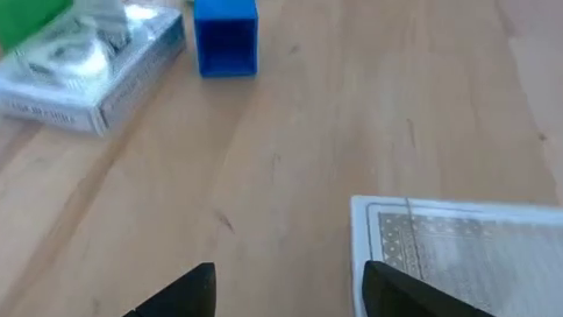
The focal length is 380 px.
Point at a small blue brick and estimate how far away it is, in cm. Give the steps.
Position in the image: (222, 60)
Endpoints: (196, 38), (257, 38)
Size in the image = 257 − 196 = 61 px
Actual size ≈ 3.2 cm
Depth = focal length × actual size / size in the image = 380 × 3.2 / 61 = 19.9 cm
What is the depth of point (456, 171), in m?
0.159
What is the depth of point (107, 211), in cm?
14.8
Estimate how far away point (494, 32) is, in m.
0.225
